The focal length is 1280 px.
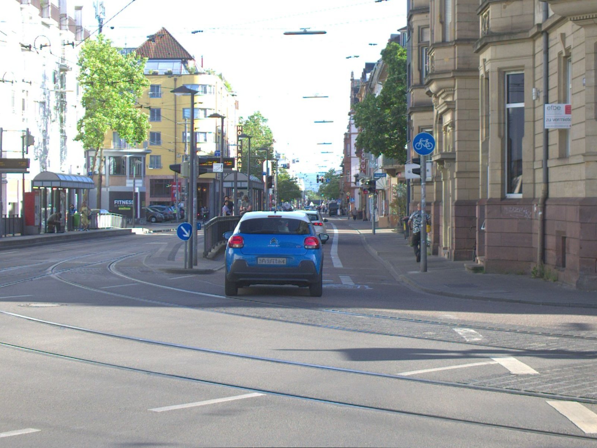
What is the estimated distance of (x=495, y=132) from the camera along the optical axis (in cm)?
3146

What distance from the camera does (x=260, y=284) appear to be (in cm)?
2210

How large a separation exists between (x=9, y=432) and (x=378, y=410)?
119 inches

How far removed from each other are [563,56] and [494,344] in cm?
1363

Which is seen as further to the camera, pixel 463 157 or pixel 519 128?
pixel 463 157

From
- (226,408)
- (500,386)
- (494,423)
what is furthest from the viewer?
(500,386)

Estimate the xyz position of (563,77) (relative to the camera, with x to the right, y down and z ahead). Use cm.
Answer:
(567, -310, 2733)

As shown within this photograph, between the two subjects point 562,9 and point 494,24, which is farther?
point 494,24

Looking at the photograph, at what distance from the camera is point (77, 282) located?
2461cm

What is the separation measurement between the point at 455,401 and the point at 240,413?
1.92m

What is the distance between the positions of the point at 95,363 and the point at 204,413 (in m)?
3.29

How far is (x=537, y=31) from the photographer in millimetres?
28876

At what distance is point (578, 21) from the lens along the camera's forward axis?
1011 inches

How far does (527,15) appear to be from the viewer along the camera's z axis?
29273 millimetres

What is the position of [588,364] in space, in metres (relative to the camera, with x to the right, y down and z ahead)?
(3.05, 1.47, 13.48)

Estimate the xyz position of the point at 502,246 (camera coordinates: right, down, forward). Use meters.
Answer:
(4.74, 0.51, 29.79)

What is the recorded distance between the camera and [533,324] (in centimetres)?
1750

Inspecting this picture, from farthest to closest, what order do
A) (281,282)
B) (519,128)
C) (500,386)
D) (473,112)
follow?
(473,112), (519,128), (281,282), (500,386)

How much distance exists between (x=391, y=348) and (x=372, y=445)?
5.70 metres

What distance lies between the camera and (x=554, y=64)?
2790cm

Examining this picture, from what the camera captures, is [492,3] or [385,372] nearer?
[385,372]

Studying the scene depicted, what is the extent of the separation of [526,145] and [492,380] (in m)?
20.6

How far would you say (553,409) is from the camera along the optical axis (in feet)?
34.8
